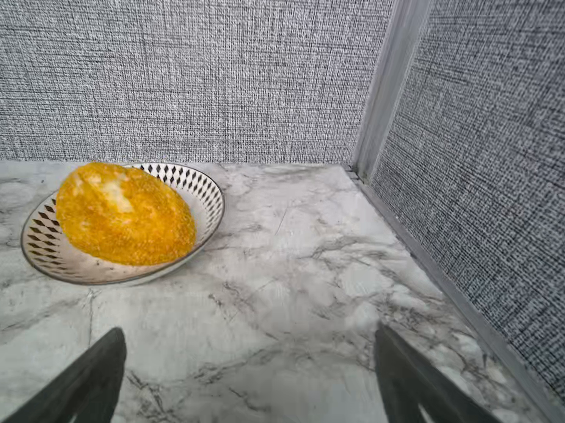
### How long is a straight line from the fingertips to the bowl located at (44, 234)? No need to be exact.
Approximately 28 centimeters.

